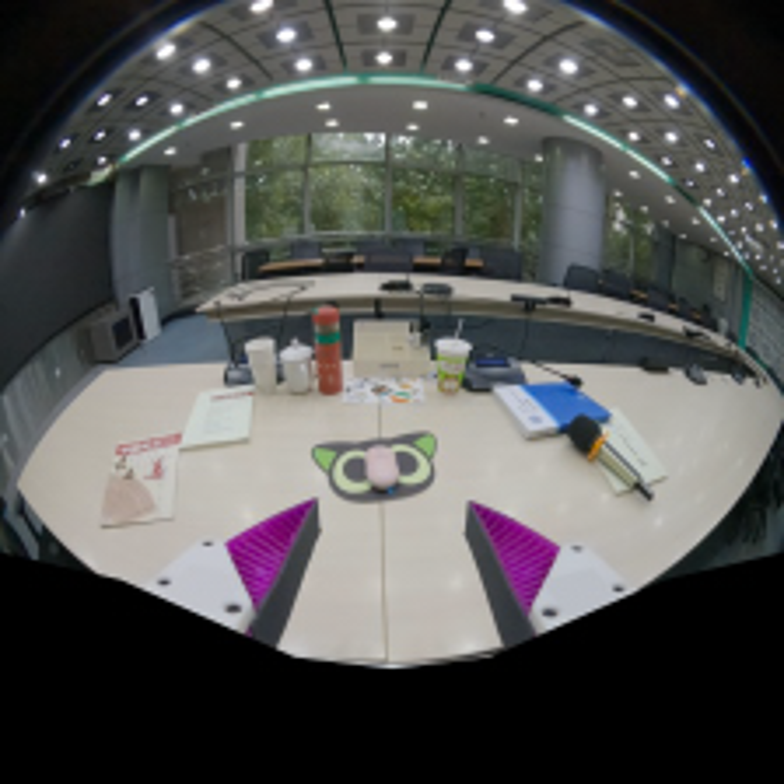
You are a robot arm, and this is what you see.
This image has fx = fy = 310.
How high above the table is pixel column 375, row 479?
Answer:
around 26 mm
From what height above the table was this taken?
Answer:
around 412 mm
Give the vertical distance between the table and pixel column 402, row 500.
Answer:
around 0 mm
